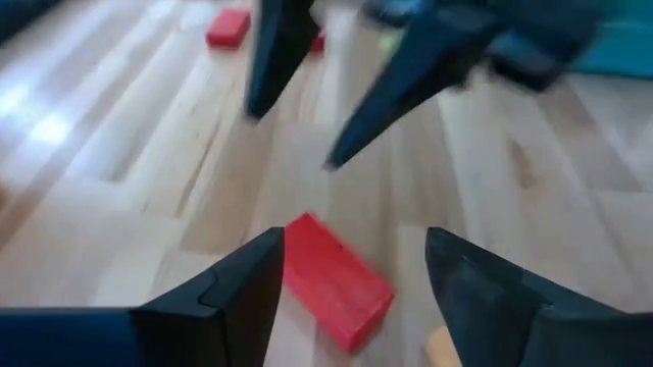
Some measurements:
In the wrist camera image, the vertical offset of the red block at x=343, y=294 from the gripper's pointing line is 3.7 cm down.
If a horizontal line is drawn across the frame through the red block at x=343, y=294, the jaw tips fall above it.
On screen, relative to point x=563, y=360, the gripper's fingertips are higher.
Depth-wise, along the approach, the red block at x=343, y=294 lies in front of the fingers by 2.1 cm.
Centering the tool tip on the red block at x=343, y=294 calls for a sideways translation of 0.4 cm left.
